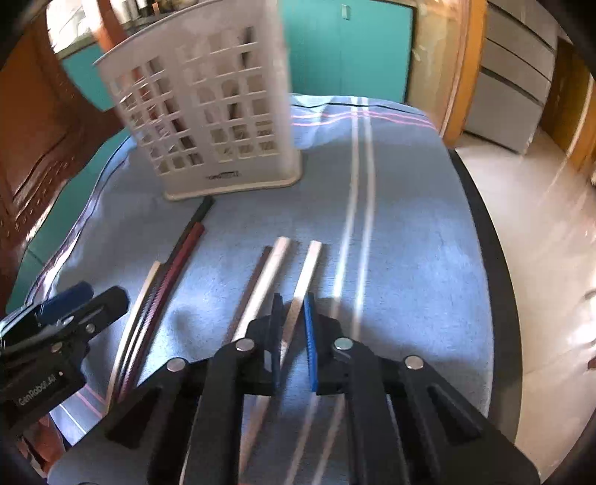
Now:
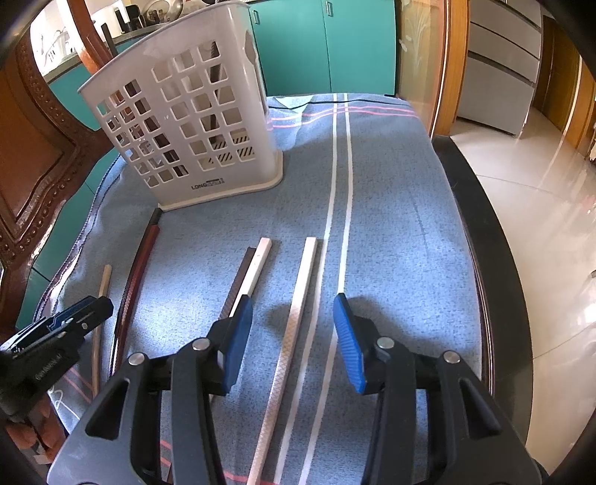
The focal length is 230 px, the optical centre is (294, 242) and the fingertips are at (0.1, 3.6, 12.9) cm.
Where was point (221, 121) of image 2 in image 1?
[246, 110]
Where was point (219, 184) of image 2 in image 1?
[234, 177]
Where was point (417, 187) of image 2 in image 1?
[437, 198]
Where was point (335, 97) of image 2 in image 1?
[353, 100]
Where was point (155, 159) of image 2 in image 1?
[170, 144]
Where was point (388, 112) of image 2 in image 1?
[407, 120]
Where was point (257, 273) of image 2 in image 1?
[275, 273]
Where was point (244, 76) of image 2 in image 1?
[276, 67]
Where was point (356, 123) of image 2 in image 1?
[376, 128]
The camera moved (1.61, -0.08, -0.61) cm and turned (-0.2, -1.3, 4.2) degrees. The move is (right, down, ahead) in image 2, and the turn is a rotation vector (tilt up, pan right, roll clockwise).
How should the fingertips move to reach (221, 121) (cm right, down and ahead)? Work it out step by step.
Match in image 1: (246, 110)
Lens distortion: too large to triangulate
Depth by eye ≈ 14.0 cm
Right of the camera ≈ -5.2 cm
Down from the camera ≈ -8.6 cm
Offset = (right, down, depth) − fingertips = (-5.2, -8.6, 14.0) − (0.1, 3.6, 12.9) = (-5.3, -12.2, 1.1) cm
Would closing now pinch that exact spot? no
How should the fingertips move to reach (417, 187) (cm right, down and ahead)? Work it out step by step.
Match in image 1: (437, 198)
Lens distortion: too large to triangulate
Depth by eye ≈ 15.4 cm
Right of the camera ≈ 9.4 cm
Down from the camera ≈ -4.2 cm
Offset = (right, down, depth) − fingertips = (9.4, -4.2, 15.4) − (0.1, 3.6, 12.9) = (9.3, -7.8, 2.5) cm
Would closing now pinch that exact spot? no
